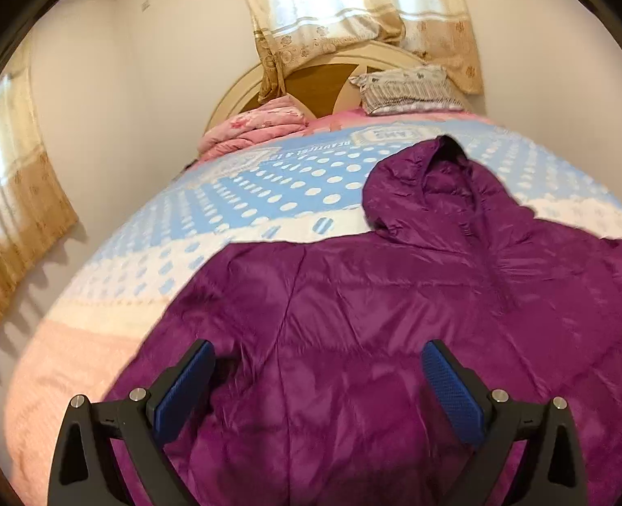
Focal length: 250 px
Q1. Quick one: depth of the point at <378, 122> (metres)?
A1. 0.954 metres

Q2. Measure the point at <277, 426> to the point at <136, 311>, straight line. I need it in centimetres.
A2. 29.1 centimetres

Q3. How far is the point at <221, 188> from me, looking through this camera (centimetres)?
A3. 65.4 centimetres

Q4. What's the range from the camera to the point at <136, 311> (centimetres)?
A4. 29.5 centimetres

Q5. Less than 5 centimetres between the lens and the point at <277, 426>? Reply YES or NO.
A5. NO

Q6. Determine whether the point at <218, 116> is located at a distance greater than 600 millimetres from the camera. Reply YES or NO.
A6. YES

